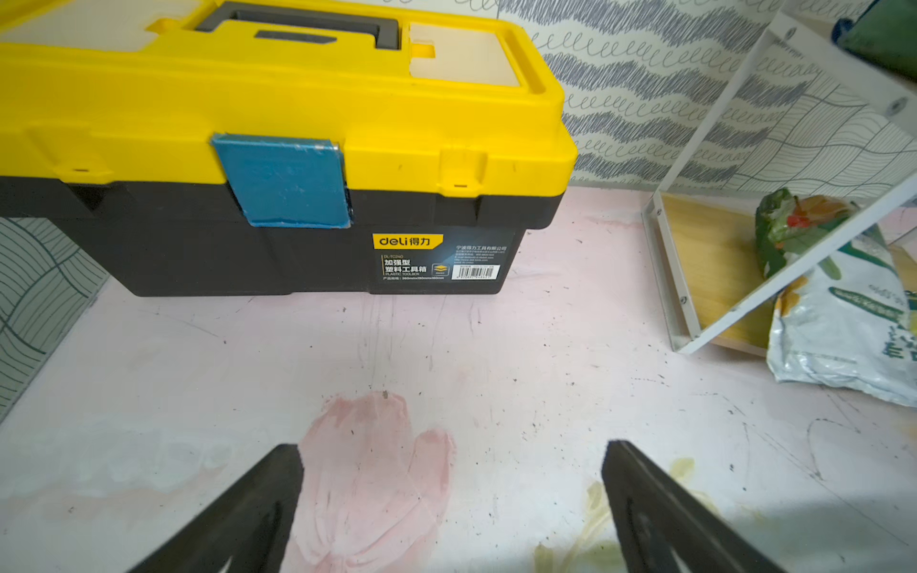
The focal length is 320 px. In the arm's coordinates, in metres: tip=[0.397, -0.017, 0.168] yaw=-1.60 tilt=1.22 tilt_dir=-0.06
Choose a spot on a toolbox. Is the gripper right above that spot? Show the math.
Toolbox: at (297, 99)
Spot straight below the gripper: (435, 533)
Gap right in the image ≈ -0.083 m
Gap up in the image ≈ 0.153 m
Image right, in the arm's axes = (cos(yaw), sin(yaw)) = (cos(-1.60), sin(-1.60)) = (-0.029, -1.000)
Image up, in the arm's axes = (-sin(yaw), cos(yaw)) = (1.000, -0.029)
Move = gap right × image right + gap up × image up = -0.083 × (-0.029, -1.000) + 0.153 × (1.000, -0.029) = (0.155, 0.079) m
New position = tip + move = (0.397, -0.017) + (0.155, 0.079) = (0.552, 0.062) m
Length of the move = √(0.155² + 0.079²) = 0.174 m
Lined up (within 0.02 m)? 0.174 ≥ 0.02, so no
